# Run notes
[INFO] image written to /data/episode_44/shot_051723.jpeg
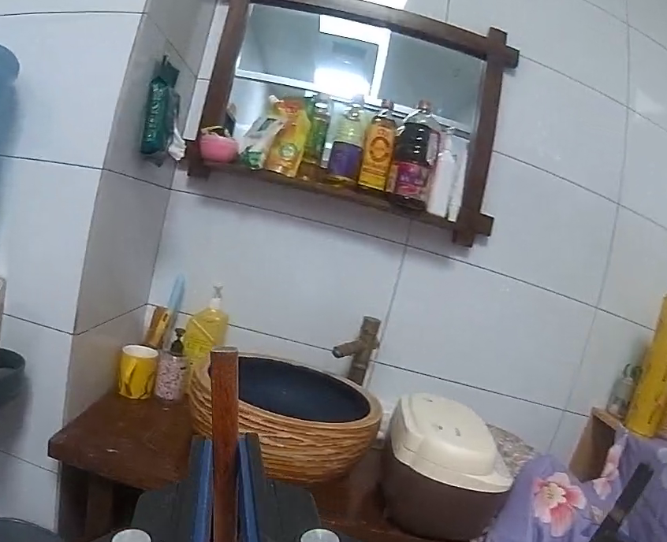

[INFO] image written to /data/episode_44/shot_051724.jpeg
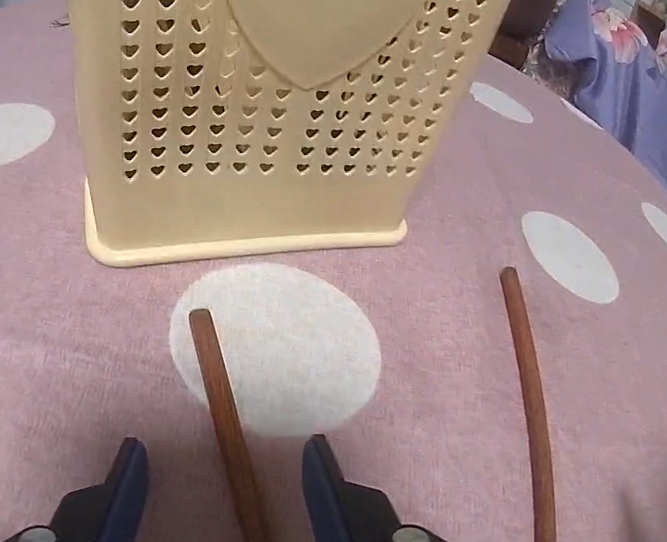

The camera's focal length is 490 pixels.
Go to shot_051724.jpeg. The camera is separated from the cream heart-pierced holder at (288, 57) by 13 centimetres.
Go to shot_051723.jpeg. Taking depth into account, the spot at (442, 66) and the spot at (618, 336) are 88 centimetres apart.
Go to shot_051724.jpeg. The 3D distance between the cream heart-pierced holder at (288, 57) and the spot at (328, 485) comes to 11 centimetres.
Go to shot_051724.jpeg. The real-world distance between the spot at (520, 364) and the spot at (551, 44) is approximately 70 centimetres.
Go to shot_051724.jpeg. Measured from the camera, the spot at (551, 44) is 67 centimetres away.
